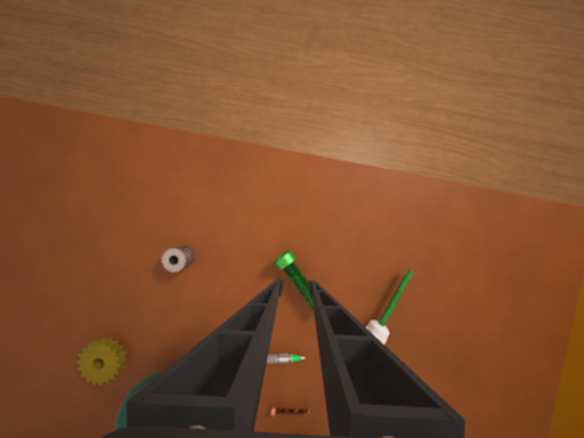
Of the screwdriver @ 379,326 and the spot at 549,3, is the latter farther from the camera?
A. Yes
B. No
A
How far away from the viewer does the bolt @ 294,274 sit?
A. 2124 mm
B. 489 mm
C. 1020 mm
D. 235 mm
D
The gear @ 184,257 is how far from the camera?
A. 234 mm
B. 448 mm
A
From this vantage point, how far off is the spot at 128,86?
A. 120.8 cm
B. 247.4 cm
A
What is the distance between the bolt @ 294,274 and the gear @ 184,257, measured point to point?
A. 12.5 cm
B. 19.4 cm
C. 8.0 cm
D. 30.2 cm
A
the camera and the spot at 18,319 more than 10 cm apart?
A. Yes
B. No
A
